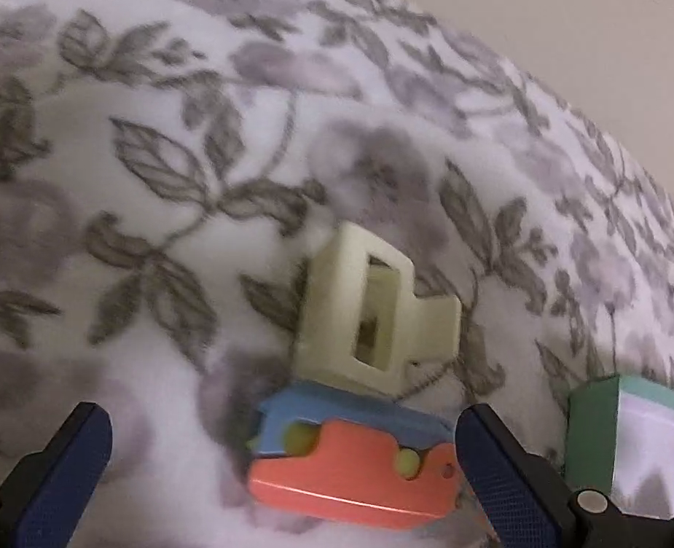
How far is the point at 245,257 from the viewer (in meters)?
0.163

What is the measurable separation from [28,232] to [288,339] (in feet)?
0.343

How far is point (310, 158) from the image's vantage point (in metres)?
0.191

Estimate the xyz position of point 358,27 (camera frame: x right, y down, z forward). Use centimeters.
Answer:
(1.7, -15.2, 24.8)

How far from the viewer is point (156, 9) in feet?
0.653

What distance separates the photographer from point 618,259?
25.7 centimetres

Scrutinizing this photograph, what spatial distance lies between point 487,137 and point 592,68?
0.521 ft

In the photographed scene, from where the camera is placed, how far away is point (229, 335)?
0.490 ft

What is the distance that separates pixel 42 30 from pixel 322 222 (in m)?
0.179

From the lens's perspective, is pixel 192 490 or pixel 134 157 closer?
pixel 192 490

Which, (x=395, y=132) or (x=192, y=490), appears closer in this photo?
(x=192, y=490)

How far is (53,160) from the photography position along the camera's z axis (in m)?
0.148

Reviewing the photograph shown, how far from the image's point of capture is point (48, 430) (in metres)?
0.114

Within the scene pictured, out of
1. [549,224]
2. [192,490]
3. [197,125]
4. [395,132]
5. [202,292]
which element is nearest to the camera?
[192,490]

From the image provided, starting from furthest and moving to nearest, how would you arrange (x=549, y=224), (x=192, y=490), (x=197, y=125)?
1. (x=549, y=224)
2. (x=197, y=125)
3. (x=192, y=490)

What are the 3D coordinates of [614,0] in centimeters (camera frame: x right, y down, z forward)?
(21.8, -20.5, 24.4)

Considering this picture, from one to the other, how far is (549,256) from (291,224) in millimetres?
145

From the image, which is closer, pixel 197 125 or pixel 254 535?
pixel 254 535

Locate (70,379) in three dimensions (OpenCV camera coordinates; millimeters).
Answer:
(-85, 34, 123)

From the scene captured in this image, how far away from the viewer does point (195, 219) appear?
161mm

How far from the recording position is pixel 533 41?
295 millimetres

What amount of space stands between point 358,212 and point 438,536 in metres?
0.136

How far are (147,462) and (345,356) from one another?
0.071 metres
